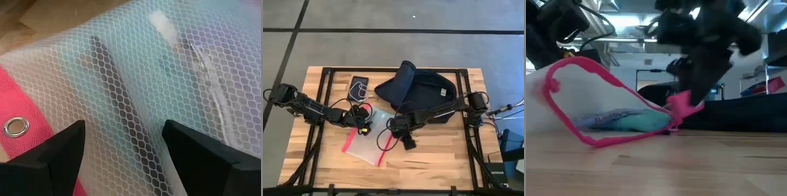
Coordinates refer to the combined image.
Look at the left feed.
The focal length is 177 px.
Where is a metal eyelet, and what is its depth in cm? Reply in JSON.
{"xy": [16, 126], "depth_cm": 11.9}
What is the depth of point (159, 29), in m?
0.136
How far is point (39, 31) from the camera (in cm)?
17.0
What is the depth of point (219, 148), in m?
0.070
